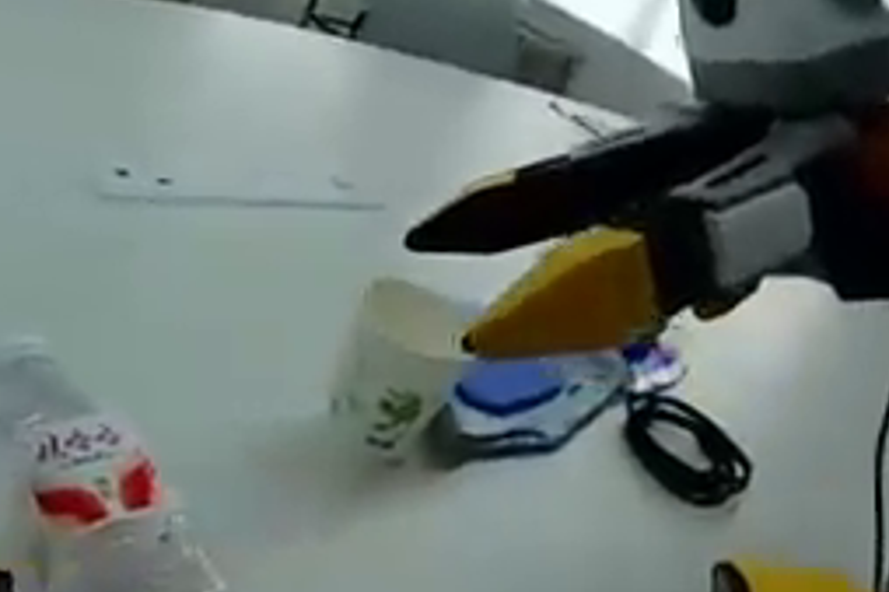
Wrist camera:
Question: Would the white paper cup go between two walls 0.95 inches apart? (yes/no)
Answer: no

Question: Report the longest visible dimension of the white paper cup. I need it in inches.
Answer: About 3.6 inches.

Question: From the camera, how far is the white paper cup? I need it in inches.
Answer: 13.7 inches from the camera.

